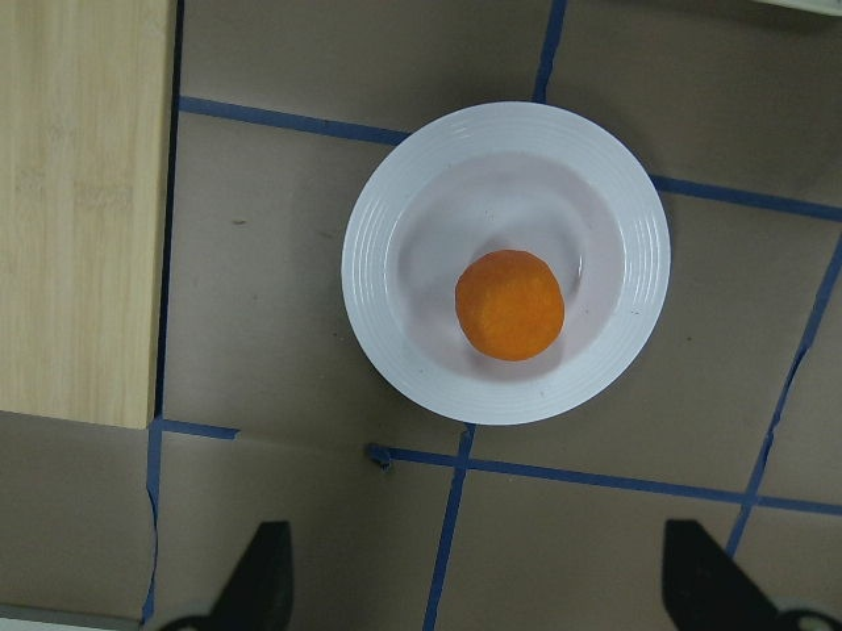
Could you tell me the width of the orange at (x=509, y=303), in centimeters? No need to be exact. 7 centimeters
